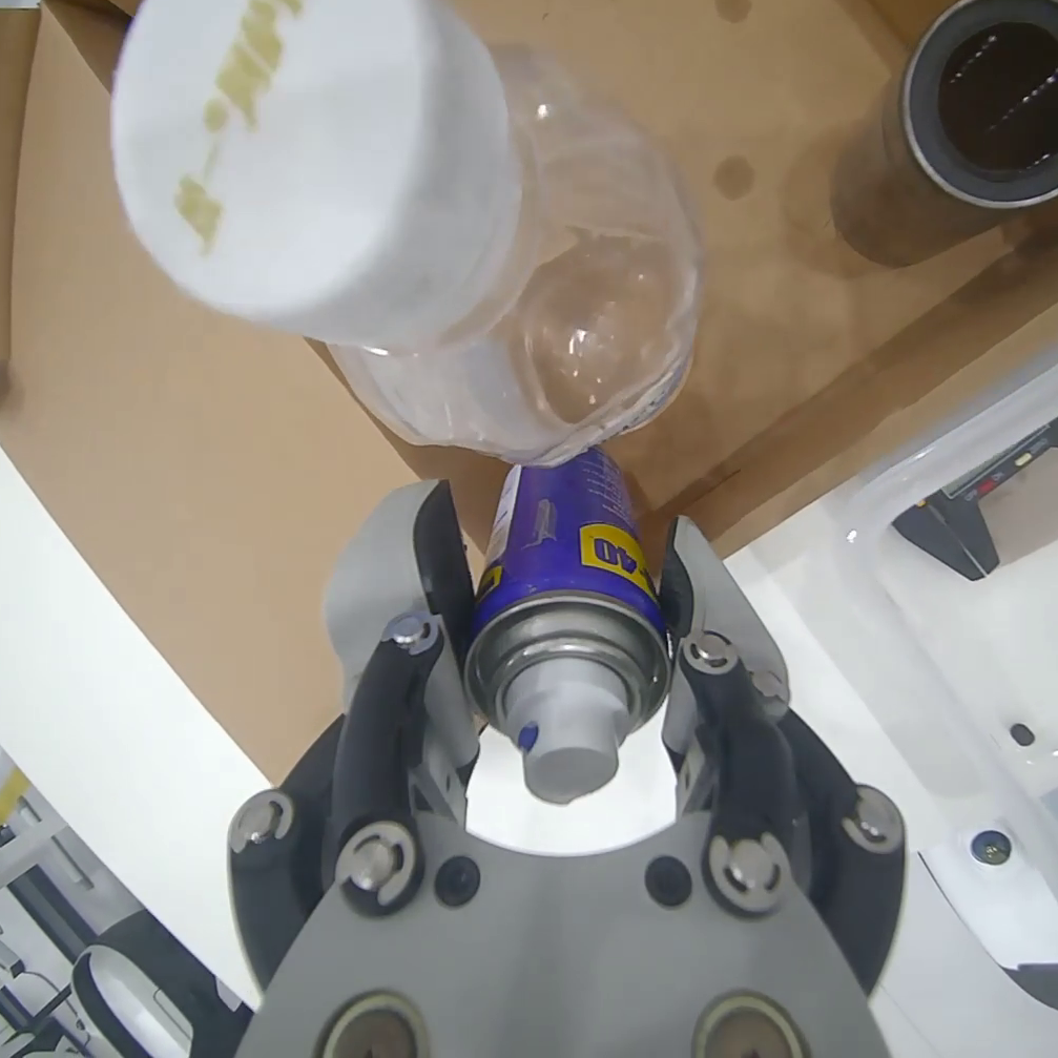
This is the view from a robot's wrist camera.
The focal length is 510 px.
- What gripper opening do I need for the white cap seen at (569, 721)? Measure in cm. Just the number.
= 2.2
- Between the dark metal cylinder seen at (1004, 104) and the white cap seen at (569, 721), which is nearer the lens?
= white cap
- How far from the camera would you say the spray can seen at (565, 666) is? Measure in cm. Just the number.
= 9.9
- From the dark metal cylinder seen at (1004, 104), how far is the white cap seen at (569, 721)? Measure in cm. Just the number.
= 18.3
